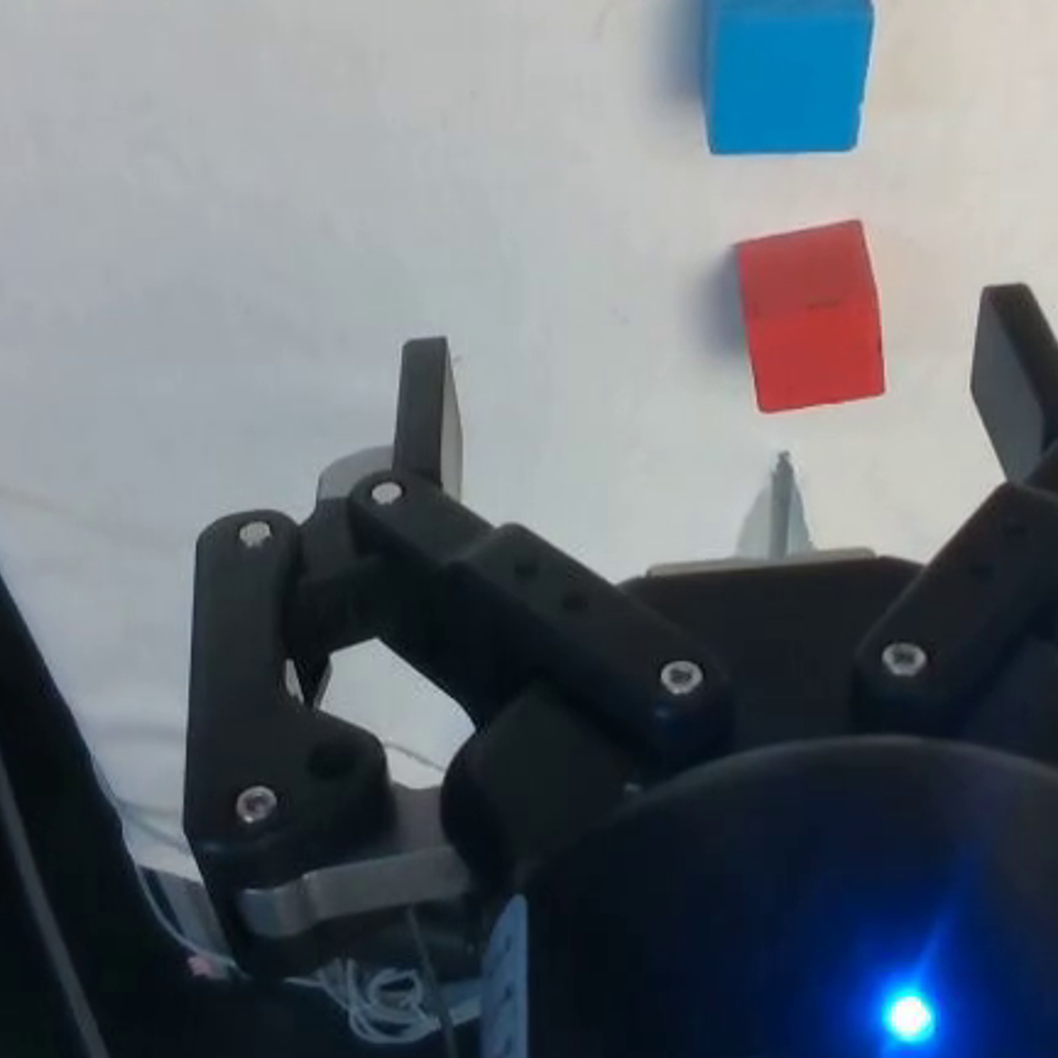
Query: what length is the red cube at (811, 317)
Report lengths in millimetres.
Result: roughly 67 millimetres
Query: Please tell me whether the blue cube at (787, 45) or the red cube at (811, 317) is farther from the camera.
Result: the red cube
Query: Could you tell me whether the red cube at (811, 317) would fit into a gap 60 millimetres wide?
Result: yes
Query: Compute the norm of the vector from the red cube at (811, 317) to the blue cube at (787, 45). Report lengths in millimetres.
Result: roughly 110 millimetres
